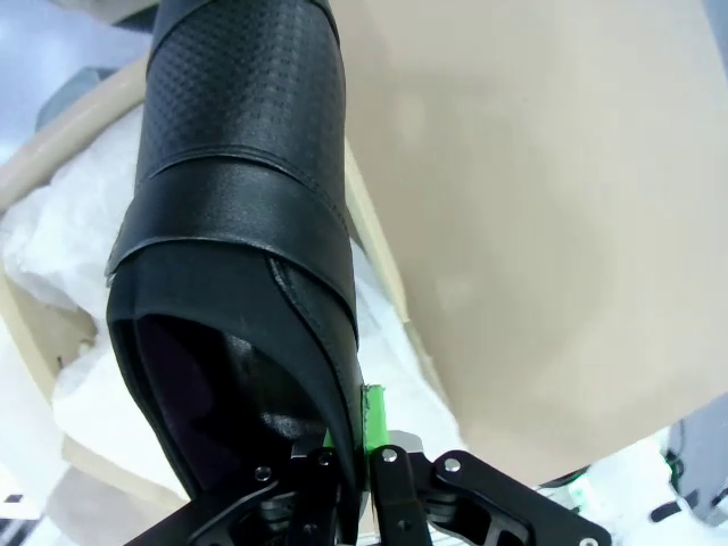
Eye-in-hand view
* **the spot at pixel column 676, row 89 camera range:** 30 centimetres
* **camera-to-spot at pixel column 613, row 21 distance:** 28 centimetres
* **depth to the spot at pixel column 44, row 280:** 29 centimetres
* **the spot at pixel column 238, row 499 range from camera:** 9 centimetres
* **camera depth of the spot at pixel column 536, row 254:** 35 centimetres
